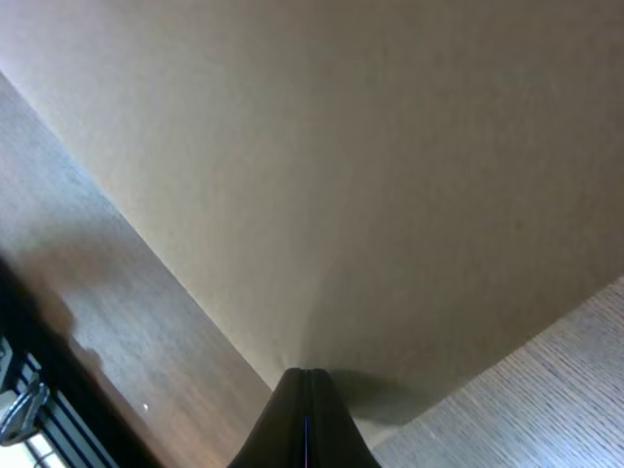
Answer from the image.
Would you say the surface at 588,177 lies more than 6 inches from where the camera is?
no
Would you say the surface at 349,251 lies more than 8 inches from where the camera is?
no
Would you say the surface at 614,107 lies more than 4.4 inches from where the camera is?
no
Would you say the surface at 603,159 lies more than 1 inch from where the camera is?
yes
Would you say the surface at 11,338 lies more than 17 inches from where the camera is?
no
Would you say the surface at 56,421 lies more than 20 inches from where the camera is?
no
